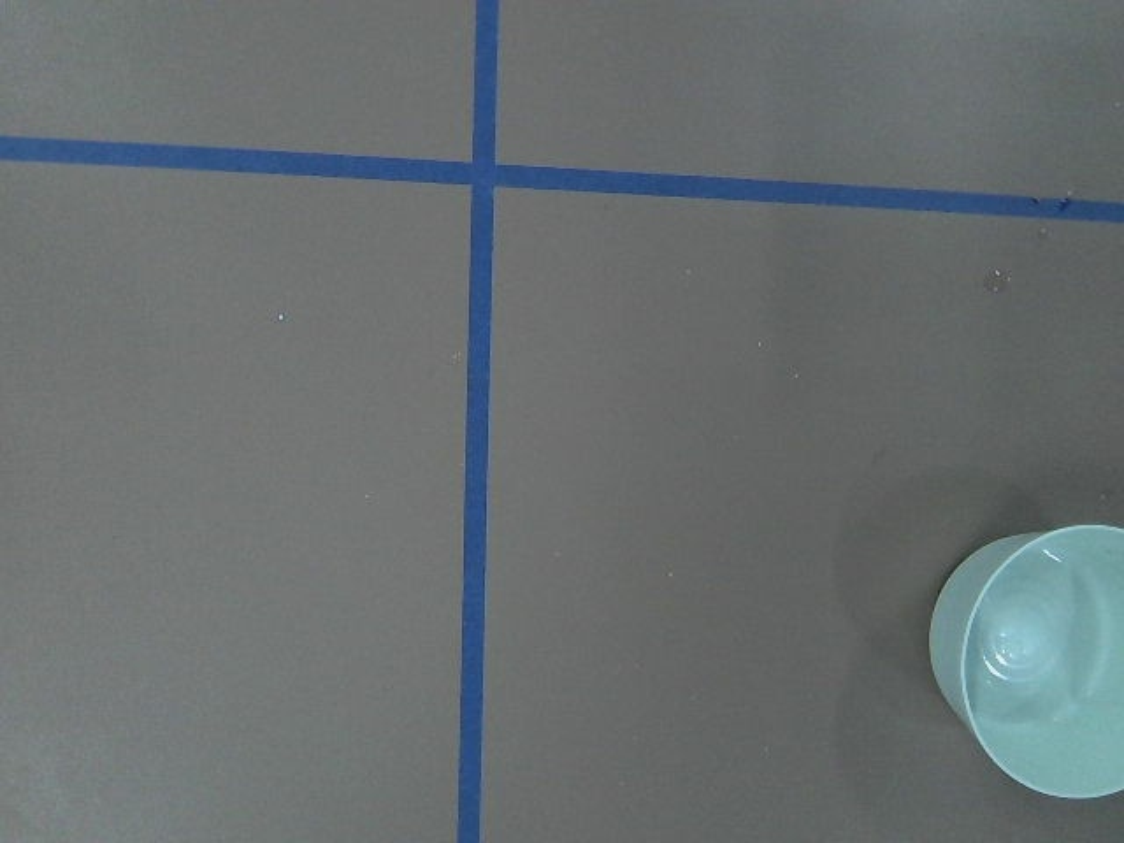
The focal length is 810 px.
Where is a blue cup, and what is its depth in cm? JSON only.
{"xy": [1028, 615], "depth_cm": 39.9}
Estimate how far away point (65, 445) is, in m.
0.35
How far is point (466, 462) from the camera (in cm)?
37.1
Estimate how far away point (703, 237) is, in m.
0.38
